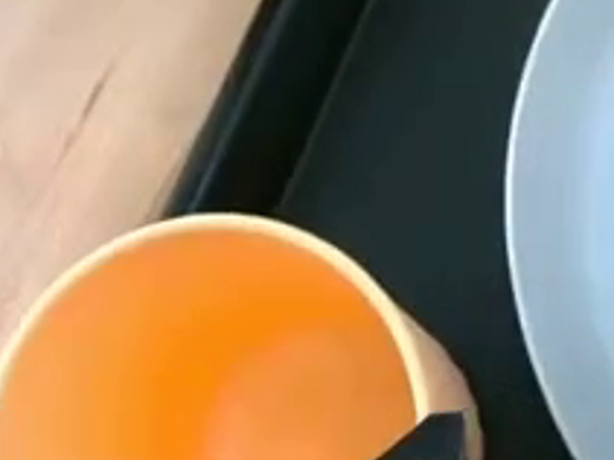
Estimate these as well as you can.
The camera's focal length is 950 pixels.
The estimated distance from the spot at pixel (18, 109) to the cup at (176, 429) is 0.14 m.
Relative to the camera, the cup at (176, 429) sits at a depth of 0.26 m.
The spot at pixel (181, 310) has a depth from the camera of 0.23 m.
